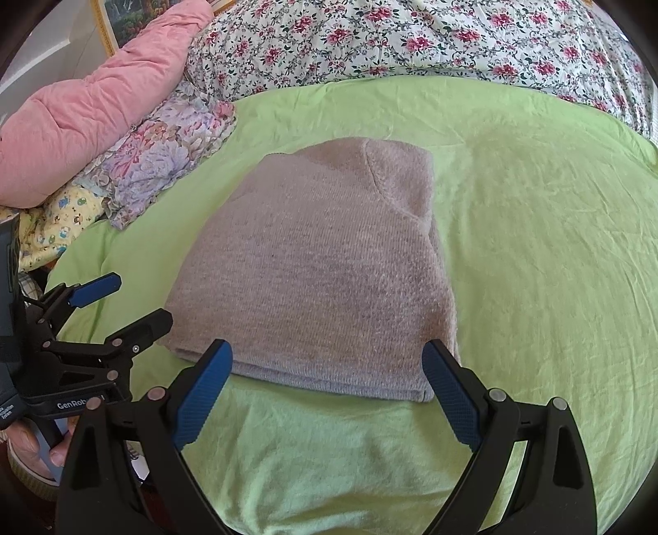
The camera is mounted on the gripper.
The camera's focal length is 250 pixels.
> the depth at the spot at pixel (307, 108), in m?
0.49
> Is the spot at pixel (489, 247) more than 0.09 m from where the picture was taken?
yes
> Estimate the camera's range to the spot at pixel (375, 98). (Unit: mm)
425
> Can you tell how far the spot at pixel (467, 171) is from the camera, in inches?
11
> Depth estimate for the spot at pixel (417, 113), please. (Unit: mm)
386
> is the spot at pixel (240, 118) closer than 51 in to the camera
yes
